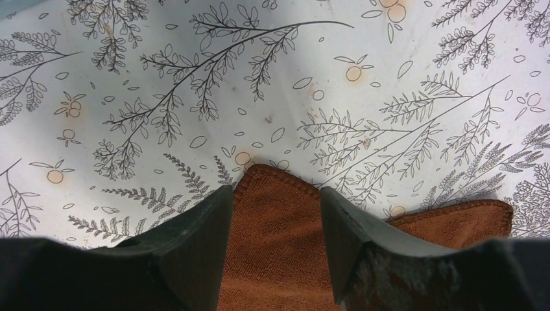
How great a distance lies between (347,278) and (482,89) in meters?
0.147

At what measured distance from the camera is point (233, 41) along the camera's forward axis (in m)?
0.146

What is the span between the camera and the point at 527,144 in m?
0.180

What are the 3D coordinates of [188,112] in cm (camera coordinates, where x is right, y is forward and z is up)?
(-4.9, 15.5, 2.6)

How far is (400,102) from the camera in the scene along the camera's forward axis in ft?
0.536

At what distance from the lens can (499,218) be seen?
0.191 metres

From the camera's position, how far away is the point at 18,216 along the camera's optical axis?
0.164 m

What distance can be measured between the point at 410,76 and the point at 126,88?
0.512 feet

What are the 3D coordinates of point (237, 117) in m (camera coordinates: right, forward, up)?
(-0.023, 0.158, 0.023)

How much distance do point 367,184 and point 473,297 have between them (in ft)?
0.473

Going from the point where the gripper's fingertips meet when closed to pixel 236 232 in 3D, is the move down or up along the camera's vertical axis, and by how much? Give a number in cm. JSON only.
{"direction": "down", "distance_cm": 3.0}

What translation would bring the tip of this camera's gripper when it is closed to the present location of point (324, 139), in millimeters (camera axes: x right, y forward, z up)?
(29, 17, 29)

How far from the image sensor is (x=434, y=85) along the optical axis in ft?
0.531

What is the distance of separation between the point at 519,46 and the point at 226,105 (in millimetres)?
170

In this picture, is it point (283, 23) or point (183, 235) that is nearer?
point (183, 235)

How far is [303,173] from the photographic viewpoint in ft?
0.565

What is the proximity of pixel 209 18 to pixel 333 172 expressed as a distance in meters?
0.109

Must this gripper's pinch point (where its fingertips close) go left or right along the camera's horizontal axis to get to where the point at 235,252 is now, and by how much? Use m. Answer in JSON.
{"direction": "left", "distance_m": 0.027}

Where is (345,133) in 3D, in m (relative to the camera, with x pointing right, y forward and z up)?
(0.040, 0.166, 0.015)

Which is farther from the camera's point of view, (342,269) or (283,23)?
(283,23)

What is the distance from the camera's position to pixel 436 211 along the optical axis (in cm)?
18.8

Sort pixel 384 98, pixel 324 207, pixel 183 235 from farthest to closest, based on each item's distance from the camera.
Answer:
pixel 384 98
pixel 324 207
pixel 183 235

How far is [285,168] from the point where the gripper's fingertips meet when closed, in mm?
24

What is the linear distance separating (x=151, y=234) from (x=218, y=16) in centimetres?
11.1

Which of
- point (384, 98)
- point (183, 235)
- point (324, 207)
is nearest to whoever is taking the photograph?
point (183, 235)

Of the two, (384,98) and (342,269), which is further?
(384,98)

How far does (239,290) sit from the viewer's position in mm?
198
